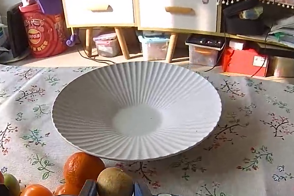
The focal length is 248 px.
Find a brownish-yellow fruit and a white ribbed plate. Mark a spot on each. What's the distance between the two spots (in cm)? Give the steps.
Brownish-yellow fruit: pixel (115, 186), depth ~ 13.9 cm
White ribbed plate: pixel (136, 111), depth ~ 33.6 cm
Gap across the image ~ 6.3 cm
Depth gap = 33.6 - 13.9 = 19.7 cm
Total distance = sqrt(gap across the image**2 + depth gap**2) = sqrt(6.3**2 + 19.7**2) = 20.7 cm
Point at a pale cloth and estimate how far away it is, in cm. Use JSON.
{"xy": [282, 141], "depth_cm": 25.9}
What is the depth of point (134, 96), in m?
0.35
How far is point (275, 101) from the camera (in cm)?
32.3
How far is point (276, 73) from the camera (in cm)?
100.4
